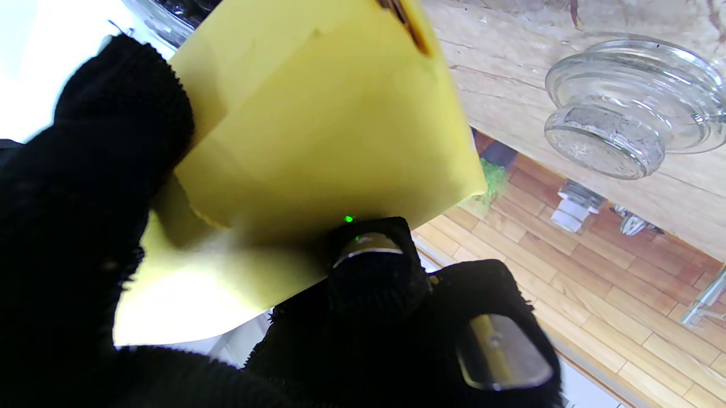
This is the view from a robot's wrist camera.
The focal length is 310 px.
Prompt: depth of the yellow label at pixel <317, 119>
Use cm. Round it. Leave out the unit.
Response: 7

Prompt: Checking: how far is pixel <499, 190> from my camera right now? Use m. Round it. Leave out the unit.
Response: 0.55

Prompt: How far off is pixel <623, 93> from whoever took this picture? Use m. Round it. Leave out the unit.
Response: 0.16

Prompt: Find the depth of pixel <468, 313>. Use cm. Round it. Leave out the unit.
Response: 6

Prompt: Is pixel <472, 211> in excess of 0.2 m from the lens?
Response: Yes.

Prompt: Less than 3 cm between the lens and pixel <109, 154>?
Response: No.

